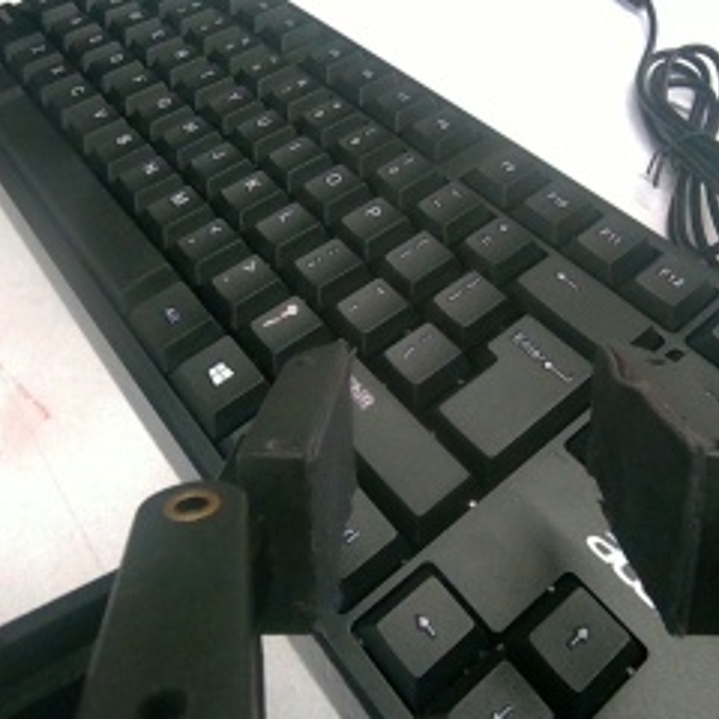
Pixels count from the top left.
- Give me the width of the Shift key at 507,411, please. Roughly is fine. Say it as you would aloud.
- Twenty millimetres
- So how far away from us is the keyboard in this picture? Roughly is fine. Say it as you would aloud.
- One hundred eighty-three millimetres
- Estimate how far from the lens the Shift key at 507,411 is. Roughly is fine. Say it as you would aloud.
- One hundred forty millimetres
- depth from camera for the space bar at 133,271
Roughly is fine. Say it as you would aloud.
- One hundred seventy-one millimetres
